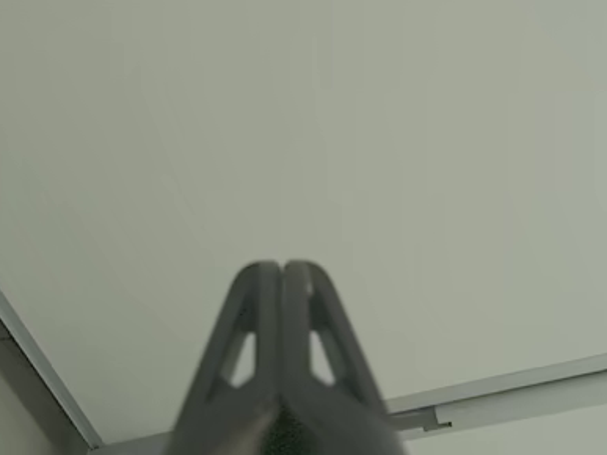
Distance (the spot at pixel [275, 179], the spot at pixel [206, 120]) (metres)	0.09
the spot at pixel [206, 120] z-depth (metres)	0.72
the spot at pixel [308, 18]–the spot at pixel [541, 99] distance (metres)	0.23
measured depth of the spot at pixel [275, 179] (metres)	0.75
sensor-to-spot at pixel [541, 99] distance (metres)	0.70
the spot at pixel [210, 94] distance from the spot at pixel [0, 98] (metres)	0.20
